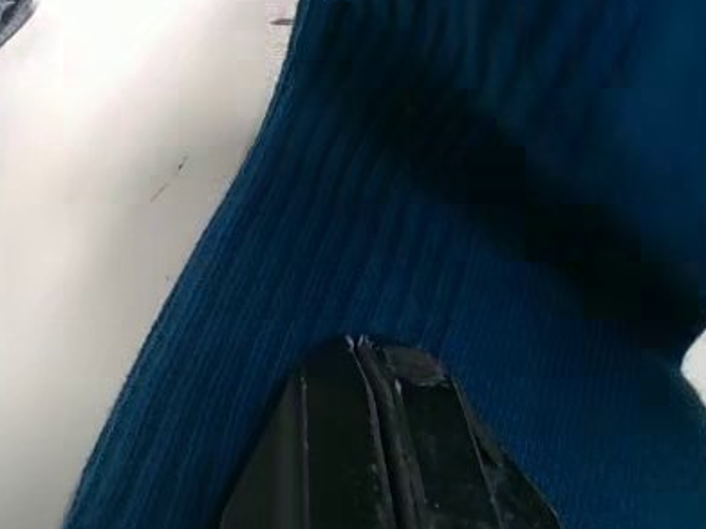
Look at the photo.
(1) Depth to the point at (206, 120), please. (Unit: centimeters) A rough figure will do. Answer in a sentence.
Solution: It's roughly 13 cm from the lens.
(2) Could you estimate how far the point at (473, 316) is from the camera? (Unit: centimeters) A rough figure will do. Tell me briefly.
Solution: 10 cm from the camera.
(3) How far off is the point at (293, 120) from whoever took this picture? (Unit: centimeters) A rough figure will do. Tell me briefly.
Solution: Roughly 10 cm.
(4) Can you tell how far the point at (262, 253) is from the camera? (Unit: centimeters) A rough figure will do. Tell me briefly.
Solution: Estimated at 9 cm.
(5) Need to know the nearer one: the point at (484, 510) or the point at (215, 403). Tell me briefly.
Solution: Going with the point at (484, 510).
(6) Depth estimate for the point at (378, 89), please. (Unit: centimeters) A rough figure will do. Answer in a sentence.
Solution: It's 10 cm away.
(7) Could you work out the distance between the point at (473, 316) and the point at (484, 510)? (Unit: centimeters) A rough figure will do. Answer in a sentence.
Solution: My estimate is 5 cm.
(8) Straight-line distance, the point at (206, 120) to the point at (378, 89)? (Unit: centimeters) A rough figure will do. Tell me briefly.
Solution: Estimated: 5 cm.
